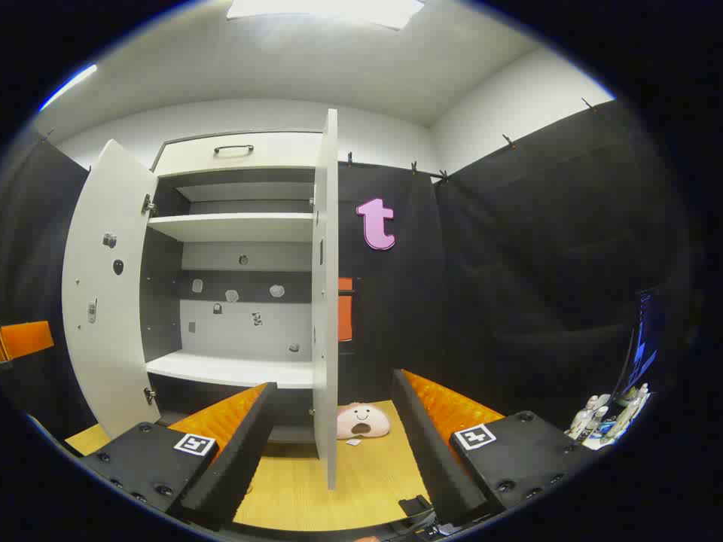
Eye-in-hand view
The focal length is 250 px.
Input: Give me the range from the camera to pixel column 299, row 366.
[A] 448 mm
[B] 680 mm
[C] 295 mm
Output: B
Input: Give me the depth of the pink plush toy at column 362, row 420.
[A] 723 mm
[B] 1123 mm
[C] 466 mm
[D] 300 mm
Output: A
Input: From this vantage point, how far off is pixel column 451, row 362?
[A] 3368 mm
[B] 1949 mm
[C] 1127 mm
[D] 652 mm
Output: C
Input: How far back from the lens is pixel column 300, row 245?
[A] 2522 mm
[B] 864 mm
[C] 1234 mm
[D] 1764 mm
Output: B
Input: Let me know the depth of pixel column 178, row 347.
[A] 356 mm
[B] 631 mm
[C] 200 mm
Output: B
